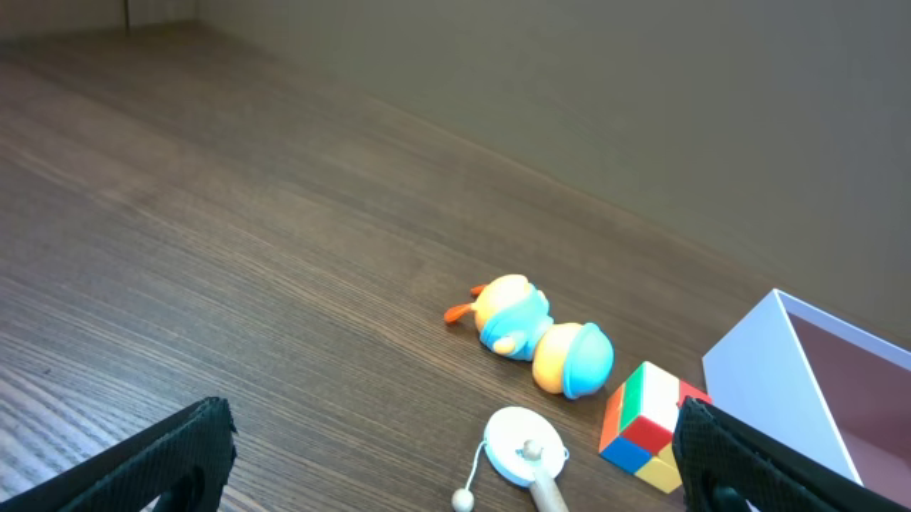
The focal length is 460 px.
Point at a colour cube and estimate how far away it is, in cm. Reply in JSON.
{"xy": [646, 400], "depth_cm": 28.3}
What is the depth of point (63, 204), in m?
0.317
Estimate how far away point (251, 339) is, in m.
0.285
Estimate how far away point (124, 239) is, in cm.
31.1
